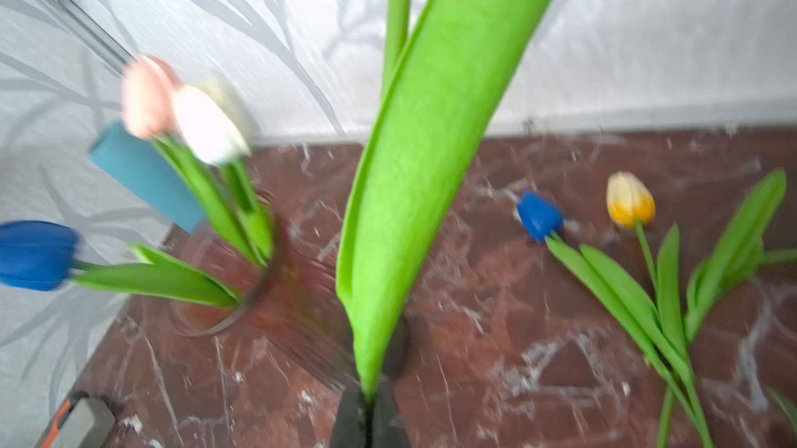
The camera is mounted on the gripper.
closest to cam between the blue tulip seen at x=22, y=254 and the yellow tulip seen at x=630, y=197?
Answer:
blue tulip
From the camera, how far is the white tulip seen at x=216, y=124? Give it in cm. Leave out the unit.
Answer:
17.8
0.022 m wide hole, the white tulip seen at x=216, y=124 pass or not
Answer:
no
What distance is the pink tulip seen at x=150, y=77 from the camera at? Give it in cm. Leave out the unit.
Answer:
20.5
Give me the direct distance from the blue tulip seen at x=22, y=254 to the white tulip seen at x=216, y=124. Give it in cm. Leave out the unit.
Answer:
11.1
